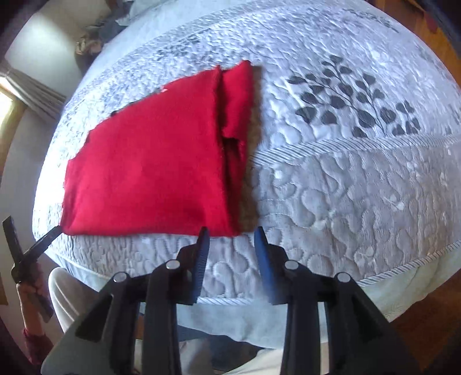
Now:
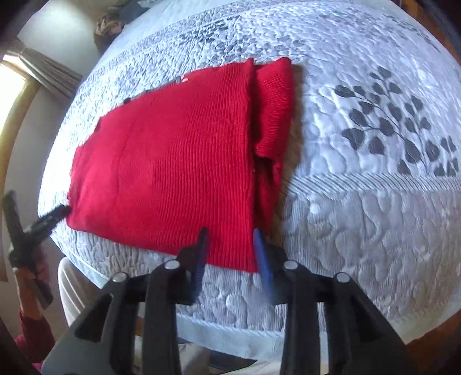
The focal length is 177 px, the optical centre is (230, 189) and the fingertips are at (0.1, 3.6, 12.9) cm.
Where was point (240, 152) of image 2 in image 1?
[211, 138]
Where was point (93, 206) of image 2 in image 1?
[88, 210]
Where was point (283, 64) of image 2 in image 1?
[244, 67]
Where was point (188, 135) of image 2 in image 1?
[168, 134]
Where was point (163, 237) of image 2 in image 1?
[153, 221]
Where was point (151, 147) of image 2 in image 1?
[138, 149]
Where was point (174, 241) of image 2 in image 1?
[162, 222]
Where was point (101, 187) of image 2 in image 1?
[94, 191]
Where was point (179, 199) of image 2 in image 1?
[163, 187]
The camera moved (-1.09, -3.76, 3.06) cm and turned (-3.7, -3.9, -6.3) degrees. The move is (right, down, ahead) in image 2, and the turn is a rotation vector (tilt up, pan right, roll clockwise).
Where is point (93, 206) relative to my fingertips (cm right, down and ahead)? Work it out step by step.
Same point in image 1: (88, 210)
Lens distortion: too large to triangulate
Estimated depth ≈ 23.9 cm
Right of the camera ≈ -24.0 cm
Down from the camera ≈ 2.9 cm
From the fingertips = (right, down, depth) - fingertips = (-24.0, 2.9, 23.9) - (0.1, 3.6, 12.9) = (-24.1, -0.7, 11.0) cm
Between the fingers? no
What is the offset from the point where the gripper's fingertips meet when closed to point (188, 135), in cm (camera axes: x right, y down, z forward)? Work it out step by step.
Same point in image 1: (168, 134)
Lens distortion: too large to triangulate
Estimated depth ≈ 19.3 cm
Right of the camera ≈ -4.9 cm
Down from the camera ≈ -6.3 cm
From the fingertips = (right, down, depth) - fingertips = (-4.9, -6.3, 19.3) - (0.1, 3.6, 12.9) = (-5.0, -9.9, 6.4) cm
Between the fingers? no
